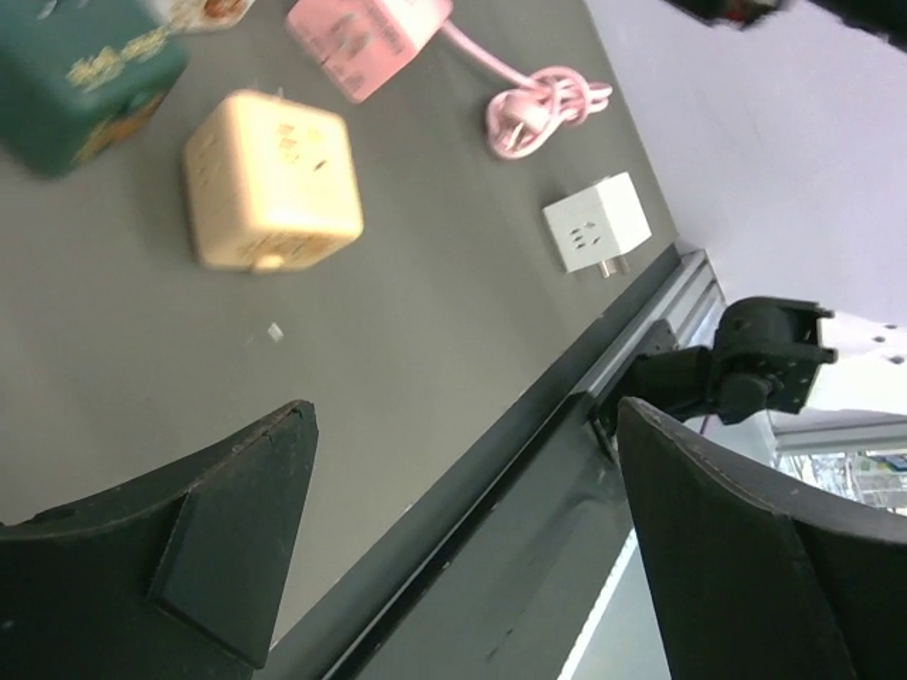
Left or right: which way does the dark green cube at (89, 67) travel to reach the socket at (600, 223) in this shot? Right
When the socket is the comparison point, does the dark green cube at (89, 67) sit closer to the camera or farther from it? Closer
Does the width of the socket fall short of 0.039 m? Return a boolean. False
